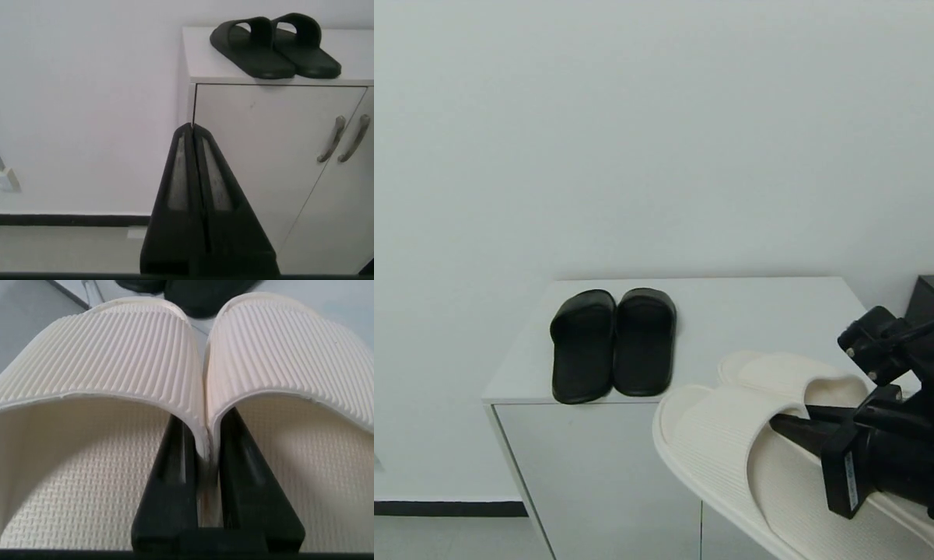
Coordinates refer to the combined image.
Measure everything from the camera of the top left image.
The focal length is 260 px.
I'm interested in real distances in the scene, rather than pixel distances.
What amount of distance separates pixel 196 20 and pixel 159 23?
0.302 ft

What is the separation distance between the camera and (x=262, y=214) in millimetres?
606

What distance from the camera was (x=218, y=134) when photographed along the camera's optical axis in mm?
447

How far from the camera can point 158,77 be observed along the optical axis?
700 millimetres

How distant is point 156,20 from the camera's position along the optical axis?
0.627 m

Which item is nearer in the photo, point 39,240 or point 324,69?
point 324,69

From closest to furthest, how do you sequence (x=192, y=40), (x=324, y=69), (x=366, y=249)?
(x=324, y=69), (x=192, y=40), (x=366, y=249)

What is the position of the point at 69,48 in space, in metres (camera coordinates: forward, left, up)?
(0.639, 0.308, 0.238)

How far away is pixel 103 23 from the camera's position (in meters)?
0.616

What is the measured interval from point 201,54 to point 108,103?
0.385 m

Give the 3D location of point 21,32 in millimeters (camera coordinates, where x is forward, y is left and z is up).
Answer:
(606, 416, 269)

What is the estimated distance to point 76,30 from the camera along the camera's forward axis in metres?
0.617

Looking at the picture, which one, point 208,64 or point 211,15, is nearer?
point 208,64

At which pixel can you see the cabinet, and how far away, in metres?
(274, 156), 0.493 metres

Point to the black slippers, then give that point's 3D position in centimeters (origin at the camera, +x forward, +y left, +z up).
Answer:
(277, 45), at (45.6, -15.8, 16.6)

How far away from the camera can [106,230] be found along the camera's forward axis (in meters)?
1.049

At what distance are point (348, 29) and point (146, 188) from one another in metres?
0.794

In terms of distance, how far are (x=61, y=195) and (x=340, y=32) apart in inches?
40.83

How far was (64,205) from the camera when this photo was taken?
3.187 ft
